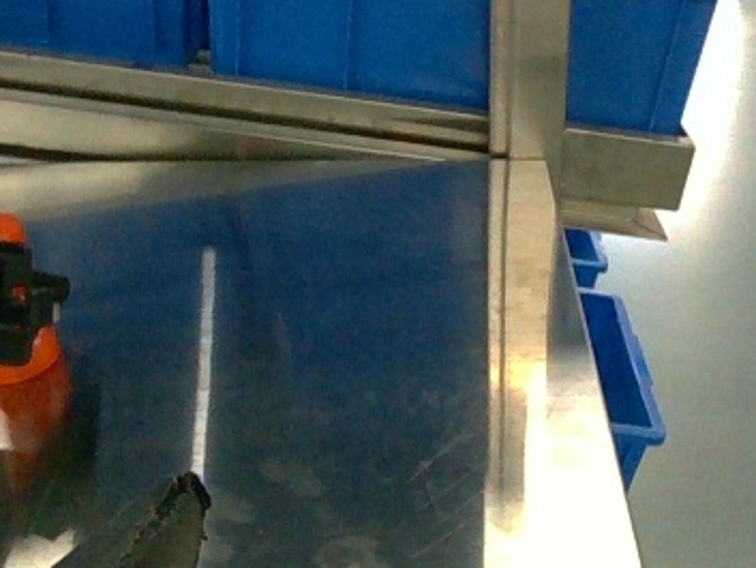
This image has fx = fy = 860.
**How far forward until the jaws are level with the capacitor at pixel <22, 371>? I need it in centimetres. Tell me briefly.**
About 30.4 cm, forward only.

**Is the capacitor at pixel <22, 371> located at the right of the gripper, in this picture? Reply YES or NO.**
NO

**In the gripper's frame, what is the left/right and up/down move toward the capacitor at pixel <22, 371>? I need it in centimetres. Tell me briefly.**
You'd move 25.8 cm to the left and 19.5 cm down.

